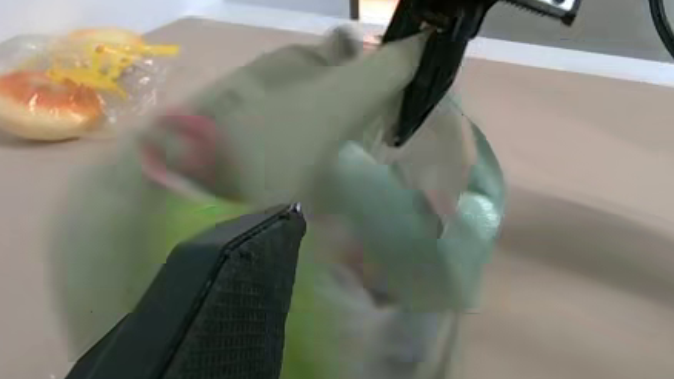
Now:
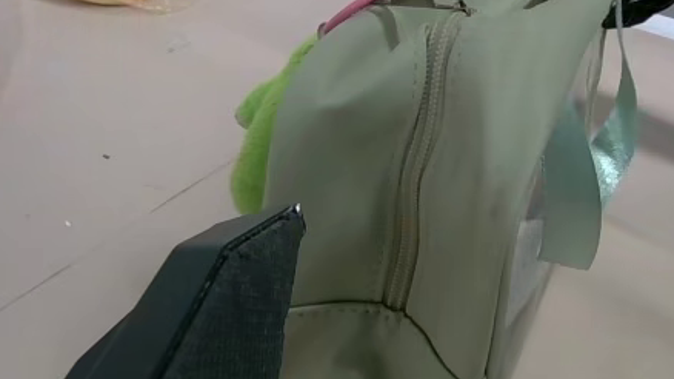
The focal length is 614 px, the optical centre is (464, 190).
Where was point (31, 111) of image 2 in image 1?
[2, 265]
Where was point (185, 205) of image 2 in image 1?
hidden
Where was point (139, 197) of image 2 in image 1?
hidden
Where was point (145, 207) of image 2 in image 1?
hidden
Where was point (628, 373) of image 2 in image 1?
out of view
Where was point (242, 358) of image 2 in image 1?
on the gripper
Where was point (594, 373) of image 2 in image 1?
out of view
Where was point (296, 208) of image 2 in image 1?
on the gripper
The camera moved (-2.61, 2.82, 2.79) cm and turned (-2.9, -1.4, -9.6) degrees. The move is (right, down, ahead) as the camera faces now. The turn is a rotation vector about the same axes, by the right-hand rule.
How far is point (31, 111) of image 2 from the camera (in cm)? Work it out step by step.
Match in image 1: (2, 265)
Lens distortion: too large to triangulate
Depth: about 38.0 cm
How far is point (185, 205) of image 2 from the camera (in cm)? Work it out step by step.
Match in image 1: hidden, so can't triangulate
Depth: about 32.4 cm
